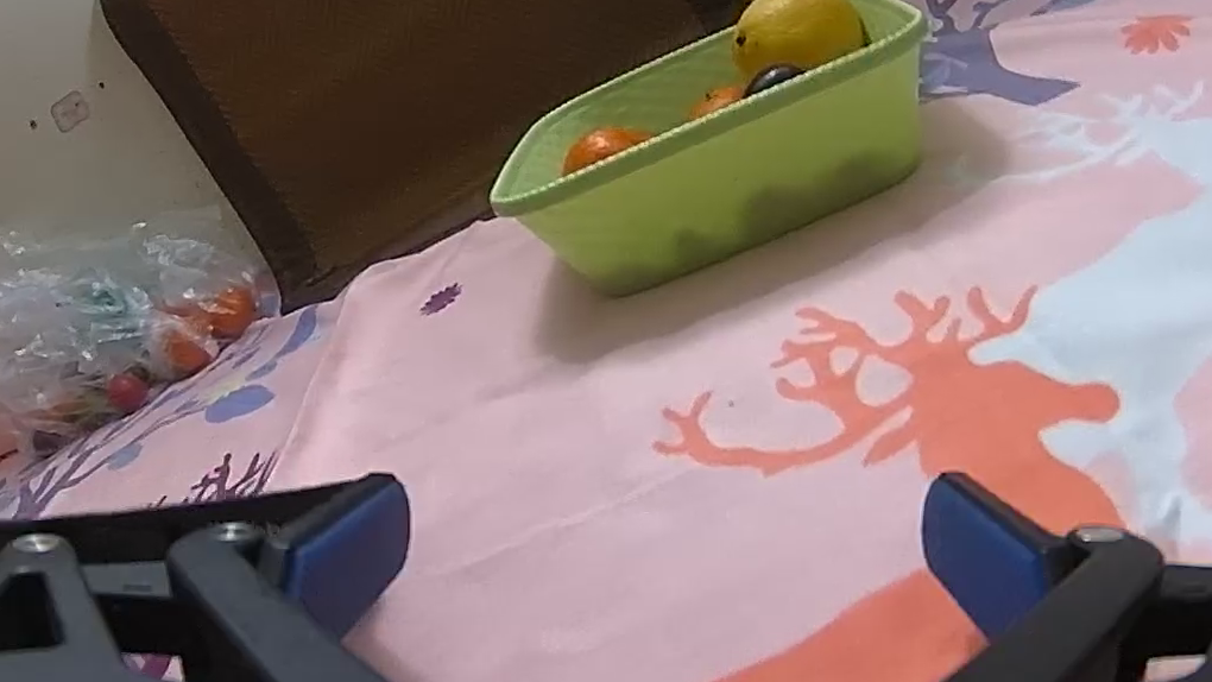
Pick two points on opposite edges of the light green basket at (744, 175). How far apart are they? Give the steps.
Real span ~ 14.3 cm
Edge pixels: (528, 225), (917, 63)
Span in the image = sqrt((917 - 528)**2 + (225 - 63)**2) = 421 px
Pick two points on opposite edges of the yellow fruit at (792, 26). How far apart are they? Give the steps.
Real span ~ 5.4 cm
Edge pixels: (736, 35), (858, 17)
Span in the image = sqrt((858 - 736)**2 + (35 - 17)**2) = 123 px
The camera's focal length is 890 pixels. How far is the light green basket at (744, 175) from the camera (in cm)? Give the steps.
Distance from the camera = focal length * real span / span in the image = 890 * 14.3 / 421 = 30.2 cm
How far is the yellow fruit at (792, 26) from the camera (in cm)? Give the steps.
Distance from the camera = focal length * real span / span in the image = 890 * 5.4 / 123 = 39.1 cm
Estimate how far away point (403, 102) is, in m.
0.563
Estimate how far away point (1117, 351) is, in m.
0.181
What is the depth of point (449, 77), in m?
0.560
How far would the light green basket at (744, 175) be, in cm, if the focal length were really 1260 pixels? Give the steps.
Distance from the camera = focal length * real span / span in the image = 1260 * 14.3 / 421 = 42.8 cm
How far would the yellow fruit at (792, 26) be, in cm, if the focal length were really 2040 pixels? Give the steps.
Distance from the camera = focal length * real span / span in the image = 2040 * 5.4 / 123 = 89.6 cm
